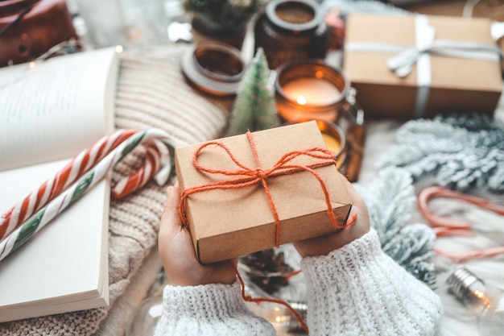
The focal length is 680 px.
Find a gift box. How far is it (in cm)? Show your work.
Location: (250, 203)
Opposite edges: (183, 203), (340, 179)
Span in pixels = √((340 - 183)² + (203 - 179)²) = 159 px
True span ≈ 13.3 cm
Distance from the camera = focal length · true span / span in pixels = 680 · 13.3 / 159 = 56.9 cm
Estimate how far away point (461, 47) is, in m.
0.849
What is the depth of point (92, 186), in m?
0.668
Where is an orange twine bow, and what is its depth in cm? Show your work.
Location: (262, 176)
Opposite edges: (211, 141), (341, 228)
Span in pixels = √((341 - 211)² + (228 - 141)²) = 156 px
True span ≈ 13.1 cm
Distance from the camera = focal length · true span / span in pixels = 680 · 13.1 / 156 = 57.1 cm
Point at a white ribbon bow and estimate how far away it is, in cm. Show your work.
Location: (444, 50)
Opposite edges: (387, 61), (498, 47)
Span in pixels = √((498 - 387)² + (61 - 47)²) = 112 px
True span ≈ 13.9 cm
Distance from the camera = focal length · true span / span in pixels = 680 · 13.9 / 112 = 84.4 cm
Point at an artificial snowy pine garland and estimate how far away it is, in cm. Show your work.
Location: (394, 221)
Opposite edges: (378, 174), (430, 285)
Span in pixels = √((430 - 378)² + (285 - 174)²) = 123 px
True span ≈ 13.0 cm
Distance from the camera = focal length · true span / span in pixels = 680 · 13.0 / 123 = 71.9 cm
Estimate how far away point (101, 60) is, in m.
0.758
